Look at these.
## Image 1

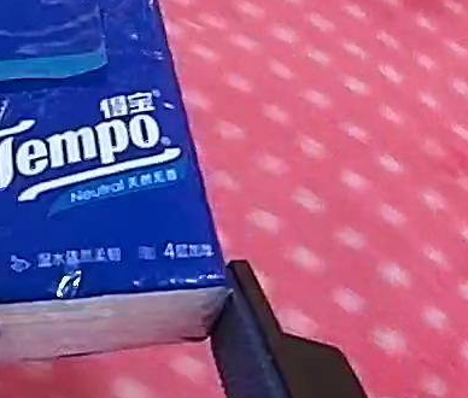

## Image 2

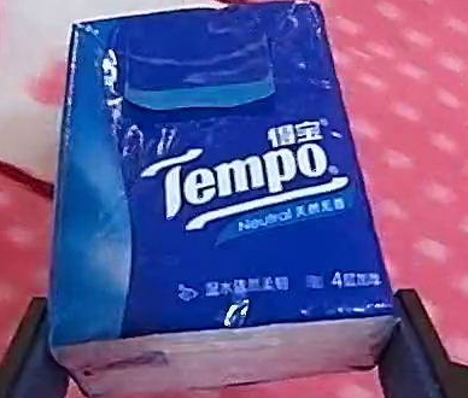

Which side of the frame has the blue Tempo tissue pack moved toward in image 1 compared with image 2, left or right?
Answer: Left
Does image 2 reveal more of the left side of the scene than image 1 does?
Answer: Yes
